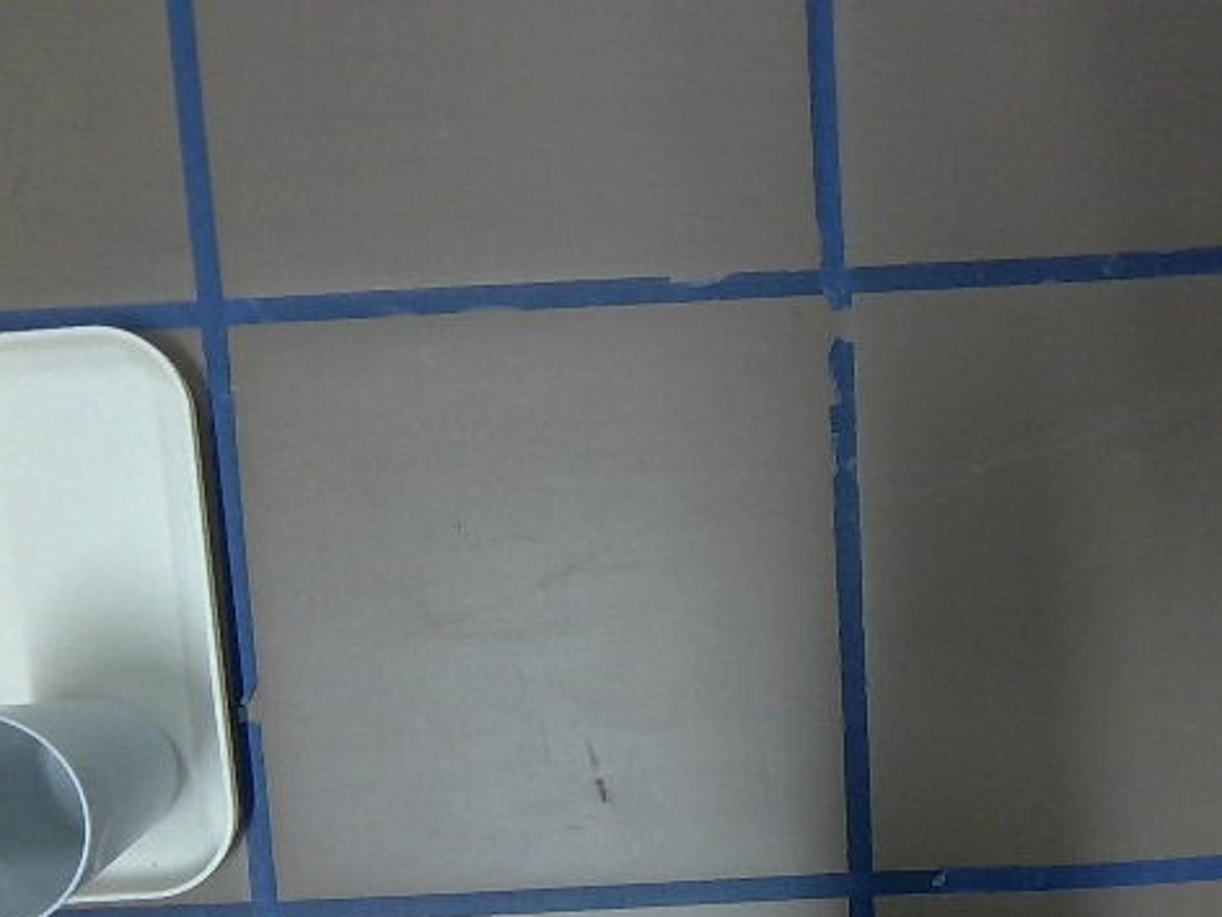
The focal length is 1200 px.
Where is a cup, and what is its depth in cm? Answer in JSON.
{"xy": [50, 830], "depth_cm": 46.2}
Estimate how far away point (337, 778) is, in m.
0.48
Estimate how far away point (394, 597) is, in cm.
47.4
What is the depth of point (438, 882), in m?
0.49
